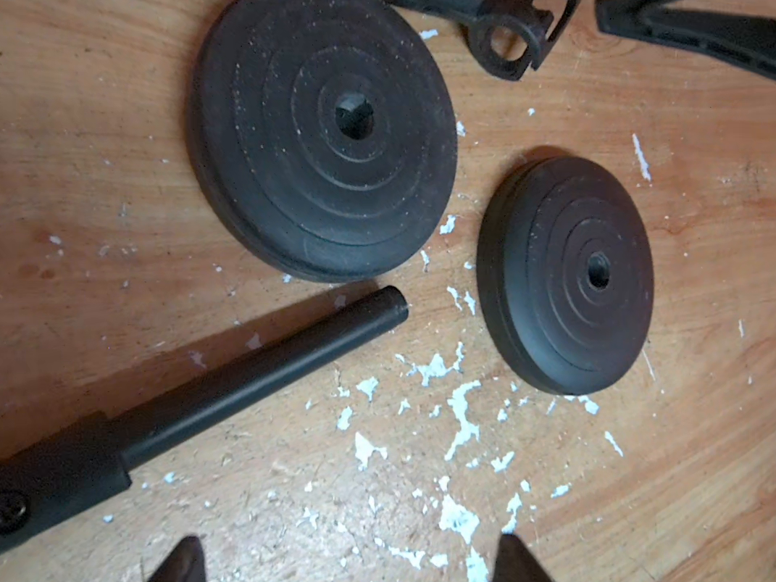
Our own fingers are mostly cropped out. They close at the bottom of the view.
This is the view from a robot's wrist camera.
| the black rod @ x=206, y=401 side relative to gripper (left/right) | left |
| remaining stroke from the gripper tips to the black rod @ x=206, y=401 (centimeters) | 6.1 |
